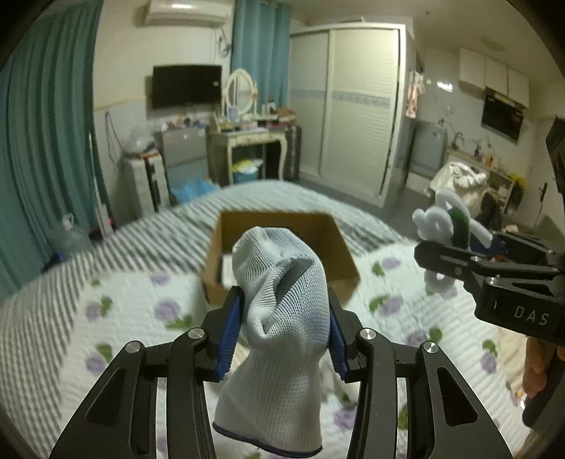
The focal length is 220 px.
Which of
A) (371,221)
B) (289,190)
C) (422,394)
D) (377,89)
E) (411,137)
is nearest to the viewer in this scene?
(422,394)

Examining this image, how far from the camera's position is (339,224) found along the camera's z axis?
552mm

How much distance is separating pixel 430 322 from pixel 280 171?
2.375 m

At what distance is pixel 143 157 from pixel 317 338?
174.2cm

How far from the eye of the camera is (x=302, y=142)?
8.517 ft

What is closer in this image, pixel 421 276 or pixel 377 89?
pixel 421 276

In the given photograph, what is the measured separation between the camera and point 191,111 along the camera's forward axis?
5.733 feet

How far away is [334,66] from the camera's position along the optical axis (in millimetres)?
1818

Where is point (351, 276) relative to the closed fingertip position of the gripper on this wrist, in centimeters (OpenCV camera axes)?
(10.9, 2.6, 18.8)

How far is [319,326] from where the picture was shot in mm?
88

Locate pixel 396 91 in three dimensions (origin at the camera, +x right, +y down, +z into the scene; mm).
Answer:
(1124, -1412, 1532)

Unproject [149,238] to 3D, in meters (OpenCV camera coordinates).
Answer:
(-0.307, 0.004, 0.447)

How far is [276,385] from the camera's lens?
0.085 metres

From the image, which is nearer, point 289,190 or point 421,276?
point 421,276

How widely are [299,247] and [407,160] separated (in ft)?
10.650

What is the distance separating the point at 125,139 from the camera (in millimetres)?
1410

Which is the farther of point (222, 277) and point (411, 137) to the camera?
point (411, 137)

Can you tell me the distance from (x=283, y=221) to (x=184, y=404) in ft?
1.297

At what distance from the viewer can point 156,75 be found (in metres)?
1.263

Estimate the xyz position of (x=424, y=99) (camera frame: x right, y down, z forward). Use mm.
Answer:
(2265, -2156, 2336)

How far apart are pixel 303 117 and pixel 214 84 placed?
1.185m

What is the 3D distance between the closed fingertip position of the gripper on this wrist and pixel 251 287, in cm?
3.0

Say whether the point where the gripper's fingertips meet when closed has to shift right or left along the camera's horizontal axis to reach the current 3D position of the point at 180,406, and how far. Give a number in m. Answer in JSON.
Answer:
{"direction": "left", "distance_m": 0.026}

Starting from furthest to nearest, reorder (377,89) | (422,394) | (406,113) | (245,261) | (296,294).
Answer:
(406,113), (377,89), (245,261), (296,294), (422,394)

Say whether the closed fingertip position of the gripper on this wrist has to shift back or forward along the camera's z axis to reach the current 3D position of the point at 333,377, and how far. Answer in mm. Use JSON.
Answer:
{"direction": "forward", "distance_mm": 113}

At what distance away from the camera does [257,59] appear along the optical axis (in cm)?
186.4

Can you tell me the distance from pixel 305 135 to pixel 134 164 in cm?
201.5
